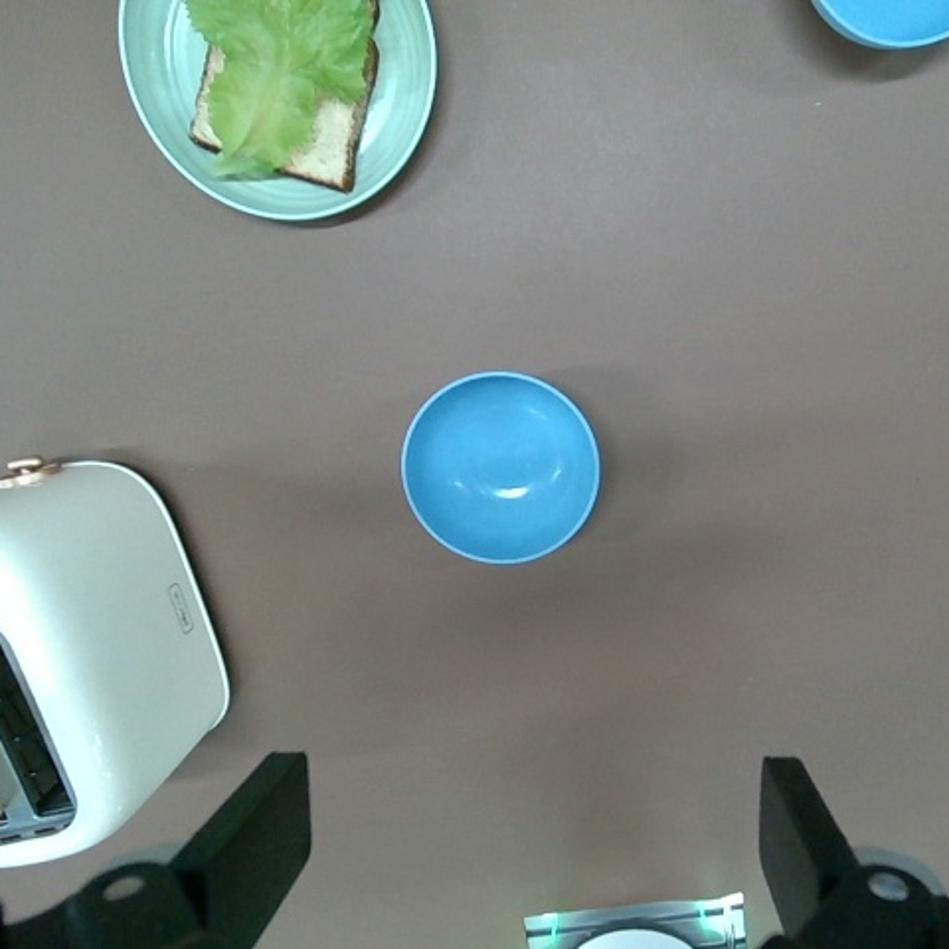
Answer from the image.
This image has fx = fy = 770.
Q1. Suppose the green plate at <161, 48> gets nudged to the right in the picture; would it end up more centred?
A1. yes

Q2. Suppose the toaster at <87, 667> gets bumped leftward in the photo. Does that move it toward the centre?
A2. no

